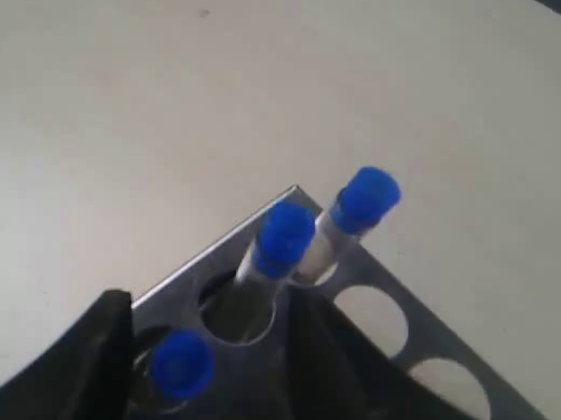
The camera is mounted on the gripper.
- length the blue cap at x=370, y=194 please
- 0.7in
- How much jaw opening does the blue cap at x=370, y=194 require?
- 0.4in
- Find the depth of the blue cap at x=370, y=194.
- 5.1in
